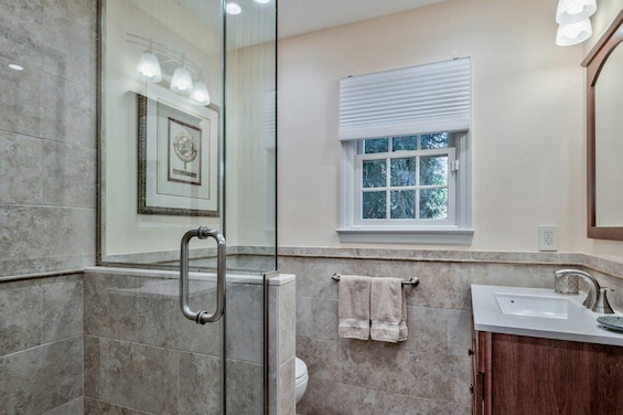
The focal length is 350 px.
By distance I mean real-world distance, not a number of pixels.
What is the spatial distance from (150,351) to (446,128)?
1899 millimetres

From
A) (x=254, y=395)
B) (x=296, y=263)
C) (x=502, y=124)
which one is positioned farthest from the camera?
(x=296, y=263)

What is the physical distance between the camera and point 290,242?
95.7 inches

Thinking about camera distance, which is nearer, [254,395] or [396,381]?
[254,395]

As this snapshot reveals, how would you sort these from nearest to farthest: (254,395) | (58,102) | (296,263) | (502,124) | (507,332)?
(507,332) → (254,395) → (58,102) → (502,124) → (296,263)

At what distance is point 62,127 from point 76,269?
634 mm

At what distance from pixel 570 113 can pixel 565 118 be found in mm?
37

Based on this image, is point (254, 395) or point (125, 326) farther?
point (125, 326)

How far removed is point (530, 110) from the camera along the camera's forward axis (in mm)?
1865

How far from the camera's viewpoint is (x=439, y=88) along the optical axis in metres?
2.05

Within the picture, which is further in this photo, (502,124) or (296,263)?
(296,263)

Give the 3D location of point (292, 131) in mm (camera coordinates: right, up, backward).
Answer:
(-130, 536, -2473)

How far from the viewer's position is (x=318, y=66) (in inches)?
95.2

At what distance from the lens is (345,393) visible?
2167mm

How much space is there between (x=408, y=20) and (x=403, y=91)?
17.7 inches

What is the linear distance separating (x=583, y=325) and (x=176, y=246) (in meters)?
1.53

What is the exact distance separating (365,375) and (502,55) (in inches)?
80.8

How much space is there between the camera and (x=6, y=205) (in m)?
1.35

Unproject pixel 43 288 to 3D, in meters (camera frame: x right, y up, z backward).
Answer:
(-1.12, -0.34, -1.47)

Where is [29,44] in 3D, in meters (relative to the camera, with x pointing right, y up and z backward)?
(-1.13, 0.65, -1.43)

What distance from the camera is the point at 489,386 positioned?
1.10m

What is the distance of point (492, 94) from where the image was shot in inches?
76.8

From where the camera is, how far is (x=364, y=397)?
2116 mm
